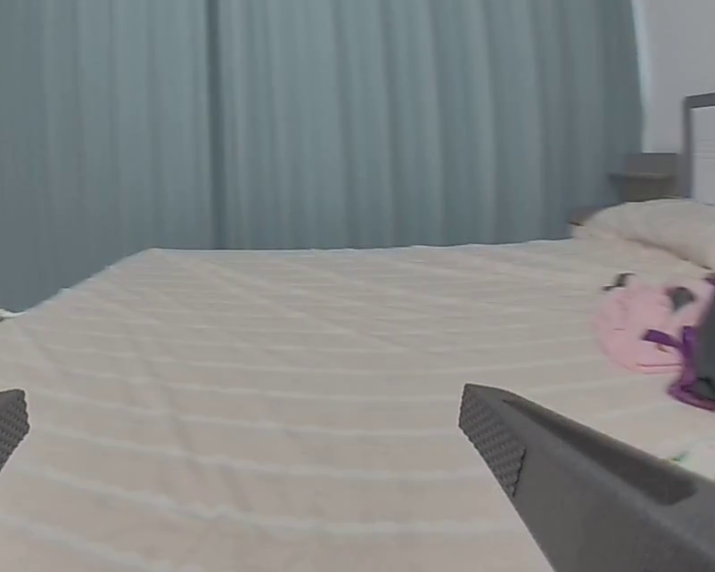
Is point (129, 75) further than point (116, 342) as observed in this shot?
Yes

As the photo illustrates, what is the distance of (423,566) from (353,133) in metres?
1.58

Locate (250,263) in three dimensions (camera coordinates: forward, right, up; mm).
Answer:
(1368, -318, 63)

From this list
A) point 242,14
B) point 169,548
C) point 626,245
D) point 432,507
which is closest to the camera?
point 169,548

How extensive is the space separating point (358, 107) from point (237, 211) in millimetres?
631

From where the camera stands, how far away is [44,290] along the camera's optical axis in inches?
71.65

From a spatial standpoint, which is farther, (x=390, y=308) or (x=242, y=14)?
(x=242, y=14)

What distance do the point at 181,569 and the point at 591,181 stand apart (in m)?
2.04

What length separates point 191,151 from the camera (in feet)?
5.51

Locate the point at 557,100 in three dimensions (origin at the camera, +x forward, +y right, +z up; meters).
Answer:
(1.752, 0.838, 0.701)

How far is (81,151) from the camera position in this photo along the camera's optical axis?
65.16 inches

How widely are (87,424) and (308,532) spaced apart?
0.31 meters

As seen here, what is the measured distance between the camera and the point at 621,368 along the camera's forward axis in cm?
68.0

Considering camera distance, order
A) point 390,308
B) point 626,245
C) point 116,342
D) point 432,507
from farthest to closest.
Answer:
point 626,245
point 390,308
point 116,342
point 432,507

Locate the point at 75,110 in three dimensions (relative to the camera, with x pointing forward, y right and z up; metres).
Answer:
(1.608, -1.184, 0.716)

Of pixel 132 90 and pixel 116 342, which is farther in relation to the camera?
pixel 132 90

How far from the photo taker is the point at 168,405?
587mm

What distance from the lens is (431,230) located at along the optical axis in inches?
72.26

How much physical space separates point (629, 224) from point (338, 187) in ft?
3.36

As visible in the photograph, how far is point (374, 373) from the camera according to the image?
2.308 feet

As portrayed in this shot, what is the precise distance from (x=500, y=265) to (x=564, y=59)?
3.420ft

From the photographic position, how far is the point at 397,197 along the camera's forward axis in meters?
1.79

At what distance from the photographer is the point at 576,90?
1.75 metres
